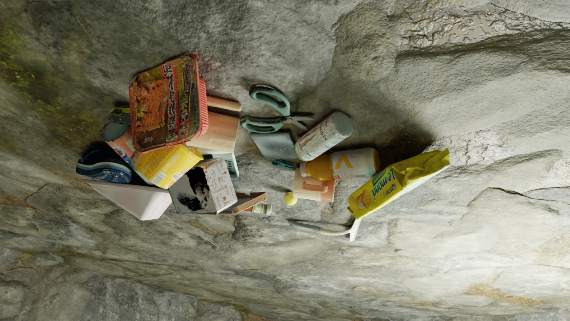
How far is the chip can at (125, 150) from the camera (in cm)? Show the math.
Opposite edges: (101, 133), (142, 175)
Actual span across the line of sight ≈ 14.8 cm
Span in pixels = √((142 − 101)² + (175 − 133)²) = 59 px
Focal length ≈ 410 px
Depth = focal length × actual span / span in pixels = 410 × 14.8 / 59 = 102.8 cm
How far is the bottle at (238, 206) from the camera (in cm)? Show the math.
Opposite edges: (206, 213), (265, 213)
Actual span across the line of sight ≈ 18.3 cm
Span in pixels = 265 − 206 = 59 px
Depth = focal length × actual span / span in pixels = 410 × 18.3 / 59 = 127.2 cm
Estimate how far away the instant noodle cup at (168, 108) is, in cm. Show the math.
Opposite edges: (172, 59), (172, 145)
Actual span across the line of sight ≈ 16.8 cm
Span in pixels = 145 − 59 = 86 px
Depth = focal length × actual span / span in pixels = 410 × 16.8 / 86 = 80.1 cm
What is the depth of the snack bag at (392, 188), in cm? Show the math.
Opposite edges: (347, 208), (448, 149)
Actual span across the line of sight ≈ 27.5 cm
Span in pixels = √((448 − 347)² + (208 − 149)²) = 117 px
Depth = focal length × actual span / span in pixels = 410 × 27.5 / 117 = 96.4 cm
